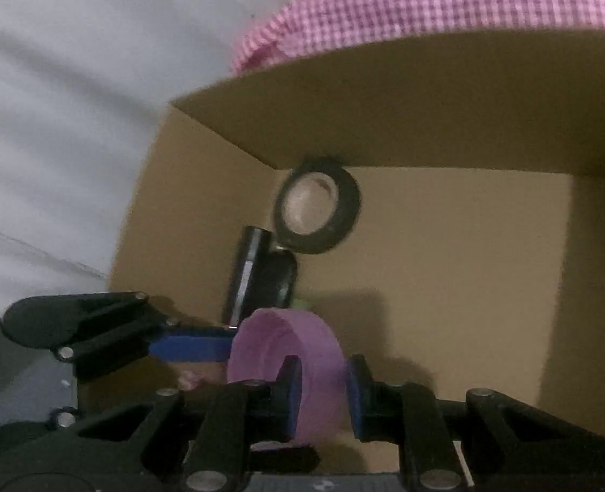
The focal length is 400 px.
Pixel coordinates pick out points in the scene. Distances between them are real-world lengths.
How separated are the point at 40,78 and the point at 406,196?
1.00 m

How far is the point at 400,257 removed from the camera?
21.5cm

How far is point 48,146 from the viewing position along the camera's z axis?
85.8 centimetres

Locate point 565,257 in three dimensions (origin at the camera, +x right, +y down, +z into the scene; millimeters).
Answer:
(122, 4, 158)

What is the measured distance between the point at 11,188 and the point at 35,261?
0.648 ft

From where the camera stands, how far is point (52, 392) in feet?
0.40

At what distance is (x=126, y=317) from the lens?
7.05 inches

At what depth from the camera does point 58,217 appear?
0.91 metres

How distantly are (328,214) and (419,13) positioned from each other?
152 mm

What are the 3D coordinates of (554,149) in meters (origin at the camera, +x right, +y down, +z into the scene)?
(0.115, -0.047, 0.154)

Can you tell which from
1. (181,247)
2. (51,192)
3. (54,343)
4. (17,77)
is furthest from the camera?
(51,192)

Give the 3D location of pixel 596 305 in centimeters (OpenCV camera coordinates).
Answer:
(13.1, 2.5, 14.3)

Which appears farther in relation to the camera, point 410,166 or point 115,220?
point 115,220

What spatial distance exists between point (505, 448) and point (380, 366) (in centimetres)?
14.7

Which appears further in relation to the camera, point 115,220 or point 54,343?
point 115,220

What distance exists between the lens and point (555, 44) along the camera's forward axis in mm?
99

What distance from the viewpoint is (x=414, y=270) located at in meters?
0.21

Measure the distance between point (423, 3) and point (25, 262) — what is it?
3.325 ft

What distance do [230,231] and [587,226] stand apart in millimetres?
217

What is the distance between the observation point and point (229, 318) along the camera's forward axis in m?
0.26

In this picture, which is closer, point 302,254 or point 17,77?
point 302,254

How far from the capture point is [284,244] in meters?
0.26

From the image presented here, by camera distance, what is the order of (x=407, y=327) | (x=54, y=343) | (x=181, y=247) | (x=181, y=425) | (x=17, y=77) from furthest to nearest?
(x=17, y=77) → (x=181, y=247) → (x=407, y=327) → (x=54, y=343) → (x=181, y=425)
